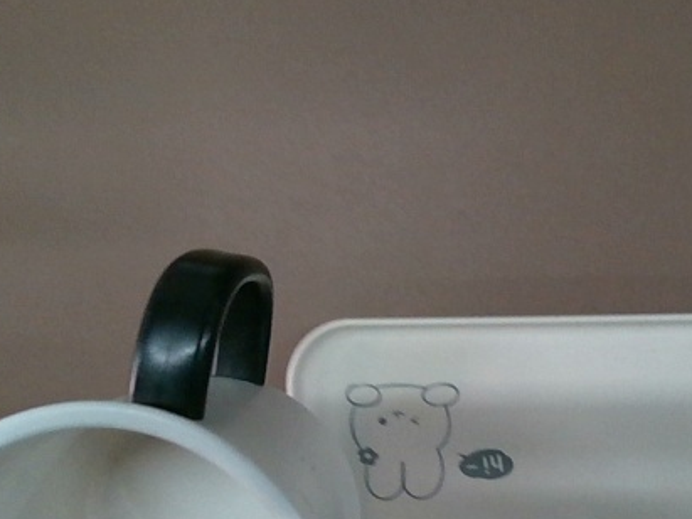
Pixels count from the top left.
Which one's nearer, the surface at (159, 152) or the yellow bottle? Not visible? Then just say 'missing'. missing
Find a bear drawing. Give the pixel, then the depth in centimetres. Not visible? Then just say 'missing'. (403, 440), 34.1 cm
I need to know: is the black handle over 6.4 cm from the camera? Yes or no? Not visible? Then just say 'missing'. Yes
